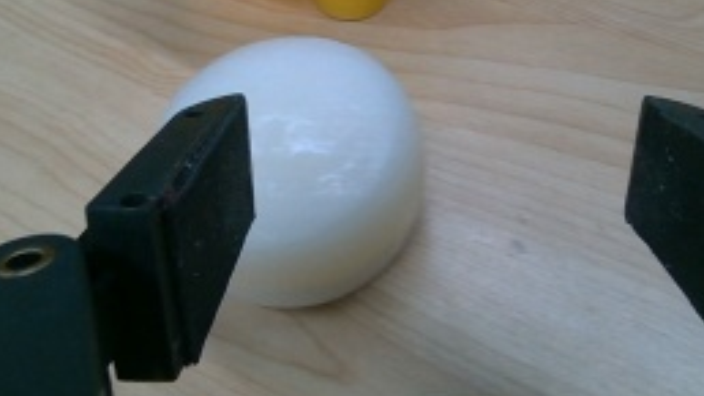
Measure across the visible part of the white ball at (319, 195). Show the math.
Physical size ~ 6.3 cm
Endpoints: (267, 41), (351, 290)
Size in pixels = sqrt((351 - 267)**2 + (290 - 41)**2) = 263 px
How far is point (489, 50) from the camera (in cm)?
19.8
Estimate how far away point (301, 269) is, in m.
0.129
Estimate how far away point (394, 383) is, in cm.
13.5
